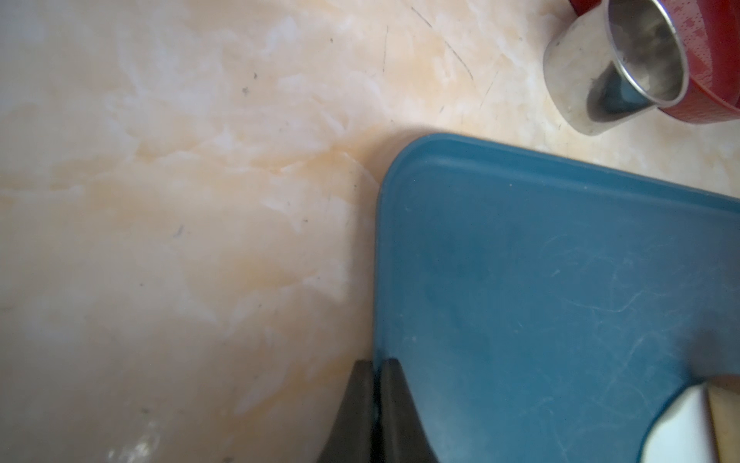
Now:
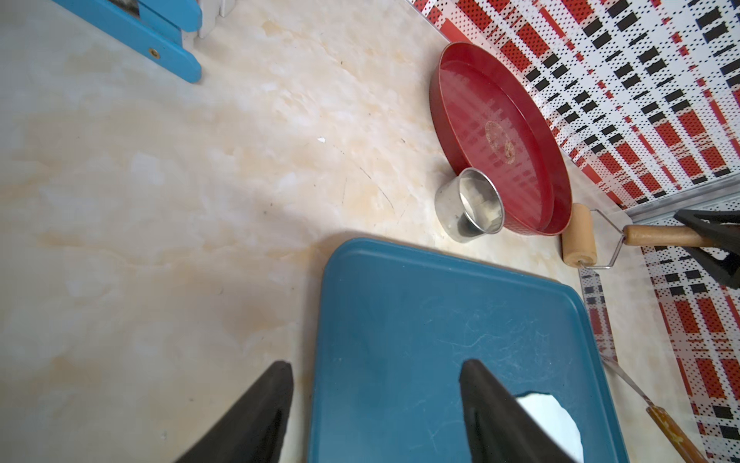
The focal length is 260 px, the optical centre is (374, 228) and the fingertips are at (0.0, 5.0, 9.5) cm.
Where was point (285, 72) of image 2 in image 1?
out of view
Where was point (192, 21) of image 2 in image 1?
out of view
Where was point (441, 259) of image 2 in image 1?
[572, 170]
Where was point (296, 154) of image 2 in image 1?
out of view
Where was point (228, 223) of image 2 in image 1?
[181, 109]
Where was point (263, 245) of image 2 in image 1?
[247, 148]
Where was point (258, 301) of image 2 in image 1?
[245, 245]
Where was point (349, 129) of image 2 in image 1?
out of view
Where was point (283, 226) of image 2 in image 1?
[282, 114]
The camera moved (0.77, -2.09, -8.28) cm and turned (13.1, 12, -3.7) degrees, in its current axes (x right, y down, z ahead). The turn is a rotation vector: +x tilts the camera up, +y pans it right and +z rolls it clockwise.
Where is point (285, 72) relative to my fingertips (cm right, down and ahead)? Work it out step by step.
In image 1: out of view, so can't triangulate
Depth by eye ≈ 23.0 cm
Right of the camera ≈ -7.9 cm
Down from the camera ≈ -13.0 cm
Offset = (right, down, depth) - fingertips = (-7.9, -13.0, 23.0) - (0.0, 5.0, 9.5) = (-7.9, -18.0, 13.5) cm
Is that point where the fingertips would close? no
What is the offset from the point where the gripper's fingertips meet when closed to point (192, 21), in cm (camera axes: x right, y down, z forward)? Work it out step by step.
In image 1: out of view, so can't triangulate
Depth by eye ≈ 15.0 cm
Right of the camera ≈ -10.5 cm
Down from the camera ≈ -11.2 cm
Offset = (right, down, depth) - fingertips = (-10.5, -11.2, 15.0) - (0.0, 5.0, 9.5) = (-10.5, -16.2, 5.5) cm
Is that point where the fingertips would close? no
